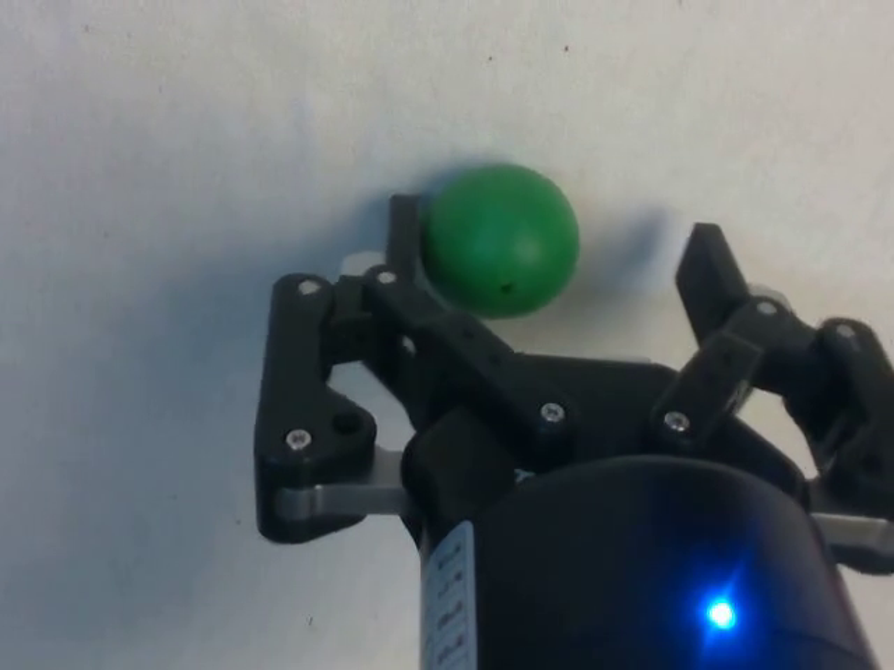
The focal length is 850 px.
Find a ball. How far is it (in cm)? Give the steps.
Location: (500, 239)
Endpoints: (497, 163), (503, 317)
Size in the image = sqrt((503 - 497)**2 + (317 - 163)**2) = 154 px
Actual size ~ 4.2 cm
Distance = focal length * actual size / size in the image = 850 * 4.2 / 154 = 23.2 cm
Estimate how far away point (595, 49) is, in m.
0.229
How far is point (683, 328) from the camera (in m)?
0.292
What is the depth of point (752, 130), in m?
0.249
